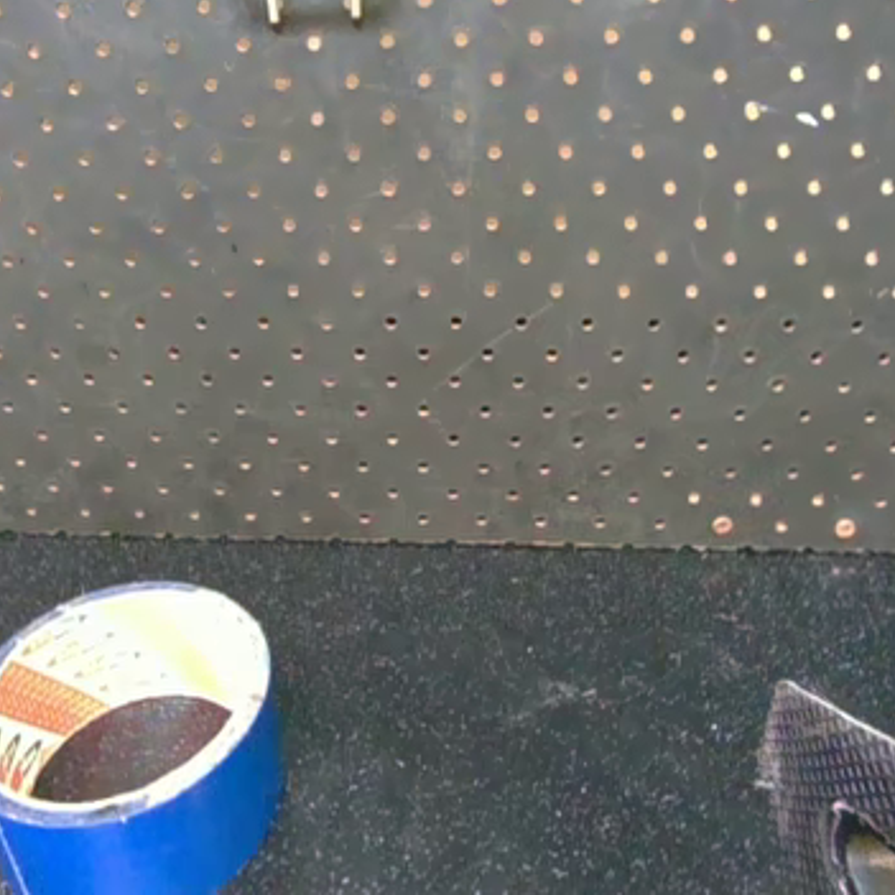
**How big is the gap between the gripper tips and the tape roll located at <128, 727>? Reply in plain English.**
The tape roll located at <128, 727> is located 221 millimetres from the end effector's fingertips.

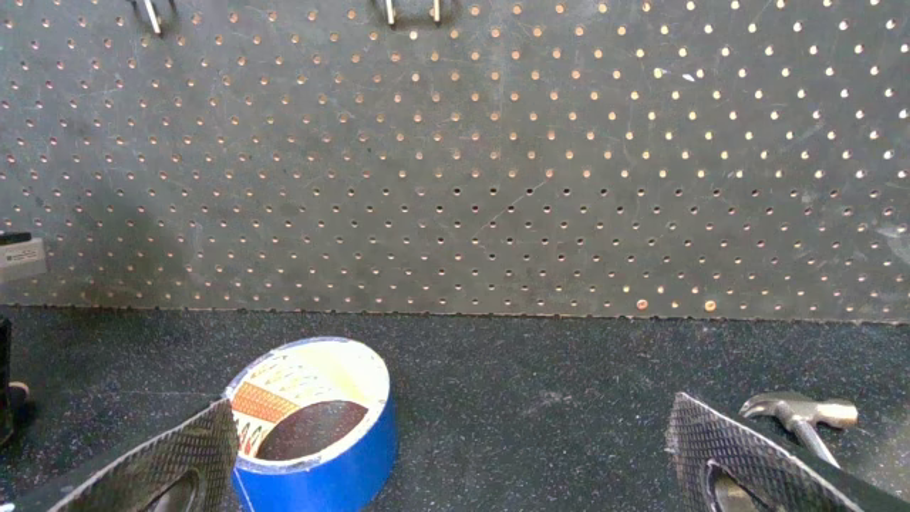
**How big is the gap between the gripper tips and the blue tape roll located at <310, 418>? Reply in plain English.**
The blue tape roll located at <310, 418> is located 221 millimetres from the end effector's fingertips.

